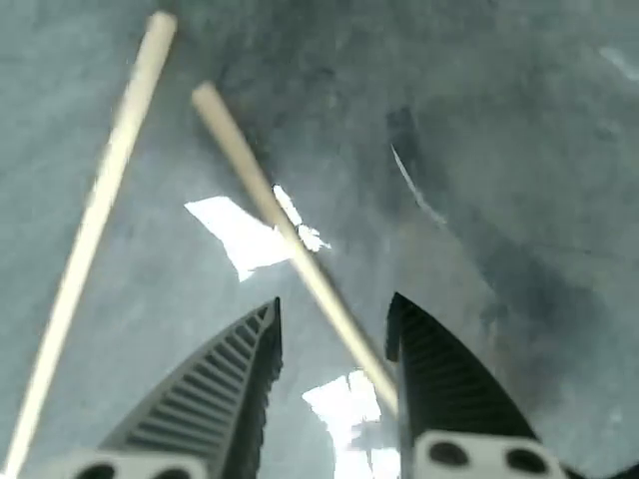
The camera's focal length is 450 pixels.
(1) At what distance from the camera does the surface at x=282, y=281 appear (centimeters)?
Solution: Its depth is about 15.3 cm.
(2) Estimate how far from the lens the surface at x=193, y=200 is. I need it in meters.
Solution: Its depth is about 0.136 m.
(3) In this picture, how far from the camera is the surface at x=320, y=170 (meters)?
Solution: Roughly 0.134 m.
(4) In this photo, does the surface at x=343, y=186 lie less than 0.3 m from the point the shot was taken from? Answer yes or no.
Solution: yes
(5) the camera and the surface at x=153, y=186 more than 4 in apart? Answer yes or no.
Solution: yes
